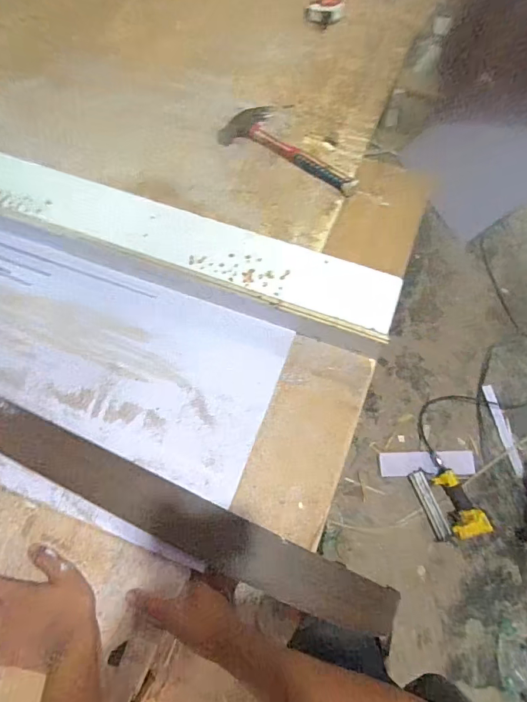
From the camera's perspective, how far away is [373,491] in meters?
1.308

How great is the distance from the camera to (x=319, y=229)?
72.1 centimetres

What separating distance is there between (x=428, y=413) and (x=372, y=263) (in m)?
0.855

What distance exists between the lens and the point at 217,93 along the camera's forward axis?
85.4cm

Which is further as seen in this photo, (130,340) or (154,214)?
(154,214)

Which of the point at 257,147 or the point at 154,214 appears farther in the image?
the point at 257,147

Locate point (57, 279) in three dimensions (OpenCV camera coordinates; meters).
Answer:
(-0.326, -0.113, 0.670)

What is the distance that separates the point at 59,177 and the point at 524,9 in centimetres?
169.7

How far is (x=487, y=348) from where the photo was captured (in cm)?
150.1

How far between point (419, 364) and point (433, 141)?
107.5cm

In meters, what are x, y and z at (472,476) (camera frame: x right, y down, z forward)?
(0.667, 0.401, 1.347)

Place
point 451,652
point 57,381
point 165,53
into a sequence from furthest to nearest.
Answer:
point 451,652 → point 165,53 → point 57,381

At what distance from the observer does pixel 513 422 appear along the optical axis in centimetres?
141.0

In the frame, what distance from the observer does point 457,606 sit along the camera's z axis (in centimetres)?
119.0

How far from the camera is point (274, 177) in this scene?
2.530 ft

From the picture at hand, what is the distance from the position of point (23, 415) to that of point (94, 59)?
0.774m

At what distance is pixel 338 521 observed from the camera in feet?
4.215

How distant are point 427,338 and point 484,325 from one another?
22.3 cm

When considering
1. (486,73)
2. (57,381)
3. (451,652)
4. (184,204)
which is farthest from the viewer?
(486,73)

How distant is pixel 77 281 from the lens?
2.173ft

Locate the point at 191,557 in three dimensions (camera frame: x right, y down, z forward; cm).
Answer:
(-8.9, 25.6, 52.4)

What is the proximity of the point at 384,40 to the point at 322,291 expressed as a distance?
26.03 inches

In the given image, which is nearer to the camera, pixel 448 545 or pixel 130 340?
pixel 130 340
